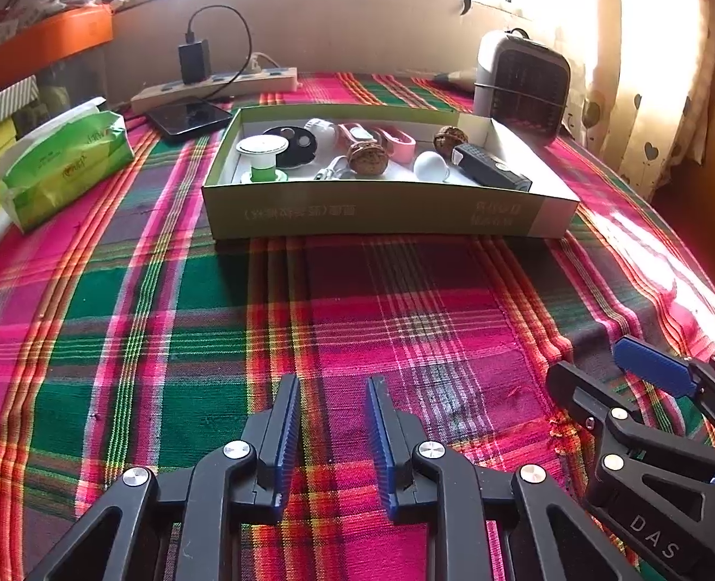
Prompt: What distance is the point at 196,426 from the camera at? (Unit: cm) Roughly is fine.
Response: 11 centimetres

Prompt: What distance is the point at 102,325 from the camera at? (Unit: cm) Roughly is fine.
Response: 13 centimetres

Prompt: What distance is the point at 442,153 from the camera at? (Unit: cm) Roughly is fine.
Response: 27 centimetres

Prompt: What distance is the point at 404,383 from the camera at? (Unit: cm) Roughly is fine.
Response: 13 centimetres

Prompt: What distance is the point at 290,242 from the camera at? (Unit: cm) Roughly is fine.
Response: 18 centimetres

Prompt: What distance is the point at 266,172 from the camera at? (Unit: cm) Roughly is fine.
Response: 21 centimetres

